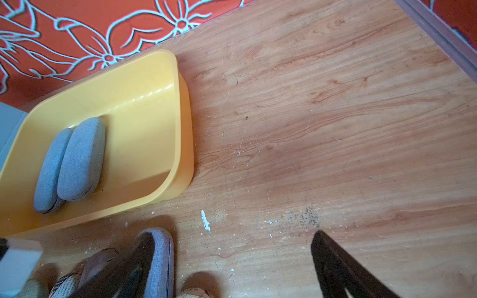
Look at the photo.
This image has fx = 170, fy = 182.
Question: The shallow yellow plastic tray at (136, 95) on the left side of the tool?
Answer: Yes

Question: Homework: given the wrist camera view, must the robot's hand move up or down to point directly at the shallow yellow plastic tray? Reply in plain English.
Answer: Per the wrist feed, pointing the jaws at the shallow yellow plastic tray needs a move up.

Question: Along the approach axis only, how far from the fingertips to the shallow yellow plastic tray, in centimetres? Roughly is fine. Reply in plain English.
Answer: The approach-axis offset between the TCP and the shallow yellow plastic tray is 30 cm.

